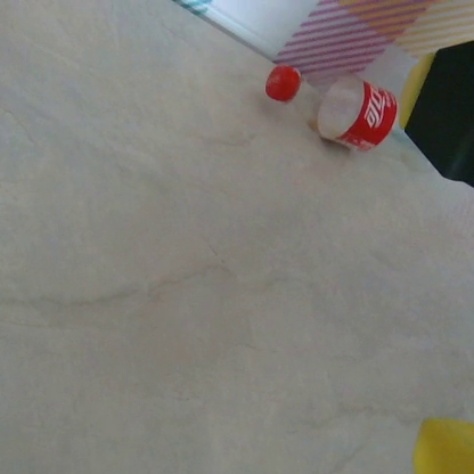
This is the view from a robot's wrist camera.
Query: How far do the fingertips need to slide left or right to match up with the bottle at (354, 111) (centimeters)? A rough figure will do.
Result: Right by 16 centimeters.
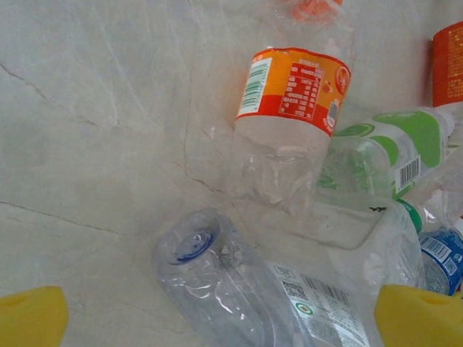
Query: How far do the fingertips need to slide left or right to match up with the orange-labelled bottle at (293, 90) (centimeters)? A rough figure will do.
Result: Right by 4 centimeters.
